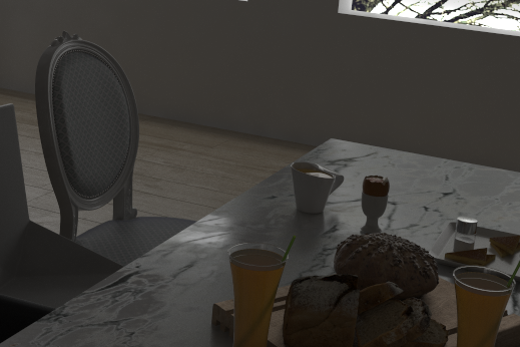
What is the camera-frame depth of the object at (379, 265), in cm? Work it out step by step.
Edge pixels: (334, 257), (438, 275)
Real size parallel to the image plane ≈ 15.7 cm
Size in the image = sqrt((438 - 334)^2 + (275 - 257)^2) = 106 px
Focal length ≈ 890 px
Depth = focal length * real size / size in the image = 890 * 15.7 / 106 = 131.8 cm
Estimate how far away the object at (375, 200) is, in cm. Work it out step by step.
Edge pixels: (376, 175), (371, 232)
Real size parallel to the image plane ≈ 10.5 cm
Size in the image = sqrt((376 - 371)^2 + (232 - 175)^2) = 57 px
Depth = focal length * real size / size in the image = 890 * 10.5 / 57 = 163.9 cm
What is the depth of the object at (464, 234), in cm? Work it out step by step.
Edge pixels: (465, 216), (461, 251)
Real size parallel to the image plane ≈ 6.2 cm
Size in the image = sqrt((465 - 461)^2 + (251 - 216)^2) = 35 px
Depth = focal length * real size / size in the image = 890 * 6.2 / 35 = 157.7 cm
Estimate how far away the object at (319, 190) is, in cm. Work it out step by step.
Edge pixels: (314, 163), (314, 214)
Real size parallel to the image plane ≈ 10.0 cm
Size in the image = 214 - 163 = 51 px
Depth = focal length * real size / size in the image = 890 * 10.0 / 51 = 174.5 cm
